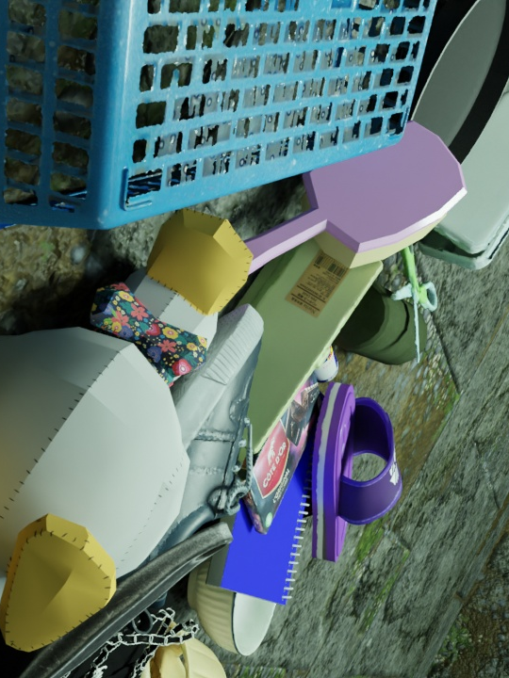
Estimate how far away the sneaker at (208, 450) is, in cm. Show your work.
Opposite edges: (250, 307), (146, 562)
Real size parallel to the image plane ≈ 19.0 cm
Size in pixels = √((250 - 146)² + (562 - 307)²) = 275 px
Focal length ≈ 860 px
Distance from the camera = focal length · real size / size in pixels = 860 · 19.0 / 275 = 59.4 cm
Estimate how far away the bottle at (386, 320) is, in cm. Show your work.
Opposite edges: (351, 313), (424, 349)
Real size parallel to the image plane ≈ 8.4 cm
Size in pixels = √((424 - 351)² + (349 - 313)²) = 81 px
Distance from the camera = focal length · real size / size in pixels = 860 · 8.4 / 81 = 89.2 cm
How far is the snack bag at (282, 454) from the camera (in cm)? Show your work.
Opposite edges: (315, 376), (251, 520)
Real size parallel to the image plane ≈ 13.8 cm
Size in pixels = √((315 - 251)² + (520 - 376)²) = 158 px
Distance from the camera = focal length · real size / size in pixels = 860 · 13.8 / 158 = 75.1 cm
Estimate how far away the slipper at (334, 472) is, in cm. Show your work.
Opposite edges: (334, 382), (334, 561)
Real size parallel to the image plane ≈ 18.6 cm
Size in pixels = 561 - 382 = 179 px
Distance from the camera = focal length · real size / size in pixels = 860 · 18.6 / 179 = 89.4 cm
